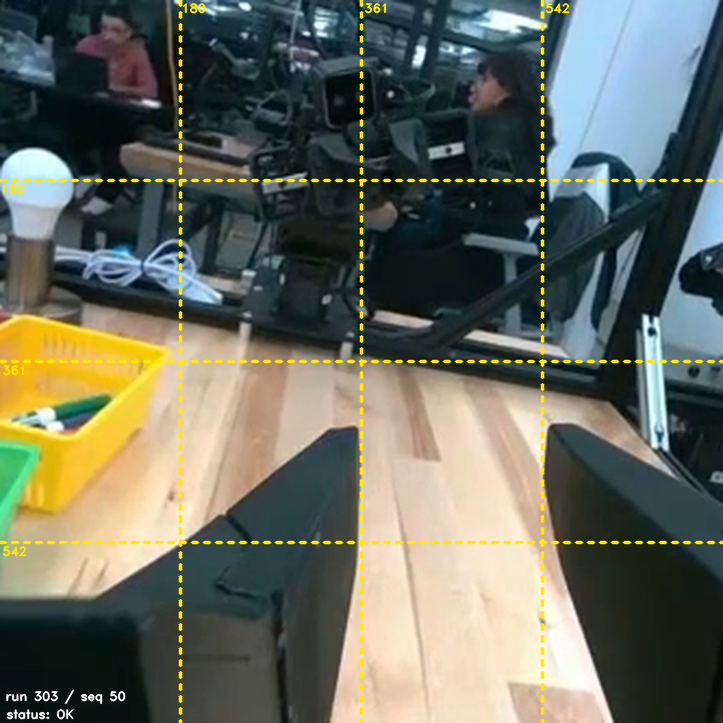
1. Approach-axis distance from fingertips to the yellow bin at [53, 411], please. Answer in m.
0.318 m
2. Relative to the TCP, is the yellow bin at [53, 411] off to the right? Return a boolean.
False
